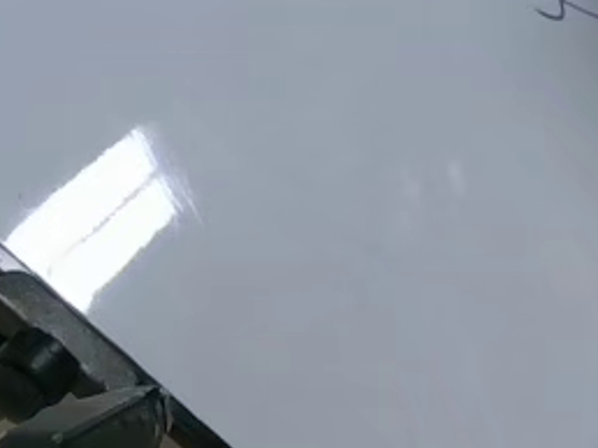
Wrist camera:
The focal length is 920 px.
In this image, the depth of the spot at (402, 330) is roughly 20.7 cm.
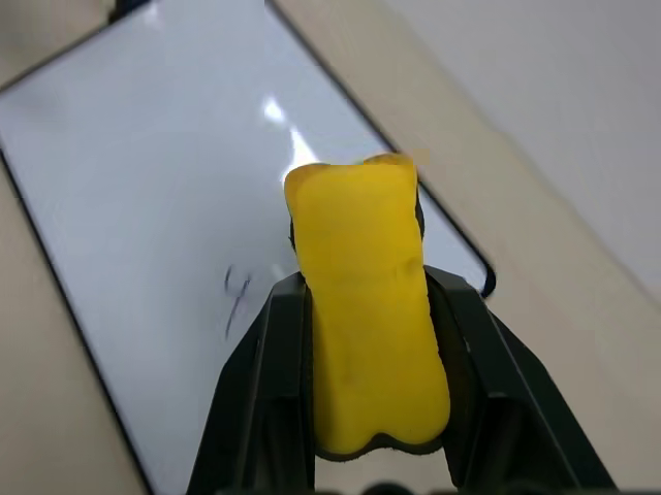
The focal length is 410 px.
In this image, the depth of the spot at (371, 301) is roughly 7.7 cm.
